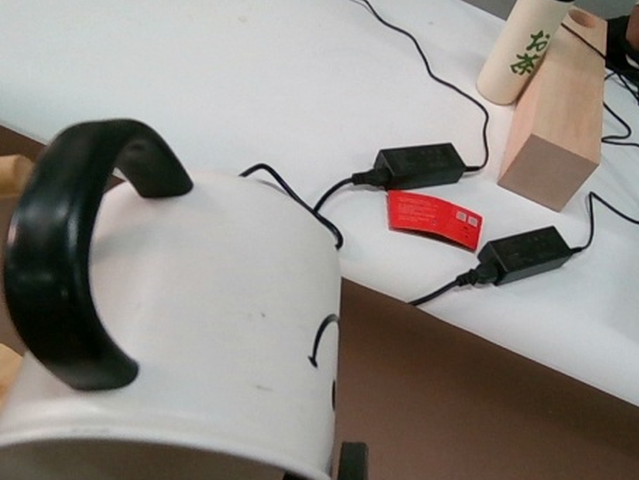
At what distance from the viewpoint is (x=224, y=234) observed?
14.1 centimetres

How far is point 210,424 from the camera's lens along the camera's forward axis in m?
0.108

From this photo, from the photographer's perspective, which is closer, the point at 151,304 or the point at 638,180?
the point at 151,304

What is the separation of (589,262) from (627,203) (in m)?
0.158

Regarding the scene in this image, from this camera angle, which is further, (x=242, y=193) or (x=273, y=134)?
(x=273, y=134)

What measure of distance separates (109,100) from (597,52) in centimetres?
68.4

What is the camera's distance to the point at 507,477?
455 mm

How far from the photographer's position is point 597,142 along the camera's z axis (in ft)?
2.149

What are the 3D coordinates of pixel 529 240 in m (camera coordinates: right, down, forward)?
(0.245, 0.000, 0.618)

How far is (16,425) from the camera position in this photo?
10.7 cm

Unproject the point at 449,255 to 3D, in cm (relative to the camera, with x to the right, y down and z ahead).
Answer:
(14.9, 1.8, 61.3)

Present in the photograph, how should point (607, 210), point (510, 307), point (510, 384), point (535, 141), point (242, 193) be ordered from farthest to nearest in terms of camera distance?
point (607, 210)
point (535, 141)
point (510, 307)
point (510, 384)
point (242, 193)

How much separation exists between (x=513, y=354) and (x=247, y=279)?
1.528 feet

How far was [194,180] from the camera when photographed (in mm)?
152

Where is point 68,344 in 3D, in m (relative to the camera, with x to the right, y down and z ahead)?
(-0.045, 0.019, 0.101)

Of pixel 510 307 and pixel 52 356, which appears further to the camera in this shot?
pixel 510 307

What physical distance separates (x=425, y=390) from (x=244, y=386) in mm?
406

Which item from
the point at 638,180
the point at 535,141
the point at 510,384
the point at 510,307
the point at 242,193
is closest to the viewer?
the point at 242,193

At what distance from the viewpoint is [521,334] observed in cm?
57.0

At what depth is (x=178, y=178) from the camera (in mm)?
142

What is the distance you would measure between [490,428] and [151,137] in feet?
1.473

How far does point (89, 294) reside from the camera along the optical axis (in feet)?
0.337

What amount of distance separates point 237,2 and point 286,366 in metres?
0.795
